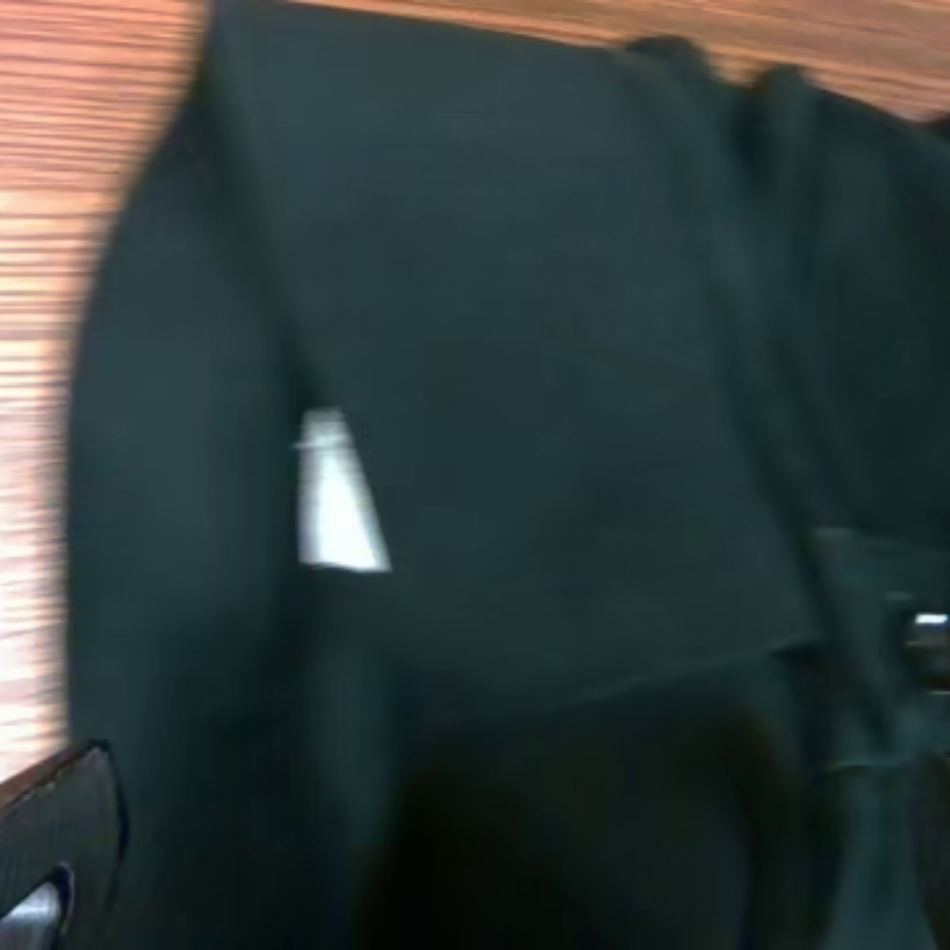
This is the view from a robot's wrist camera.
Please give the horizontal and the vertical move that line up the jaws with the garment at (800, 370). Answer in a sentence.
Depth aside, aligning with the garment at (800, 370) needs a move of 5.5 centimetres right and 1.7 centimetres up.
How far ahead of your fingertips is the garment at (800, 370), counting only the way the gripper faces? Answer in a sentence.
Along the gripper's pointing direction, the garment at (800, 370) lies ahead of the fingertips by 9.9 centimetres.
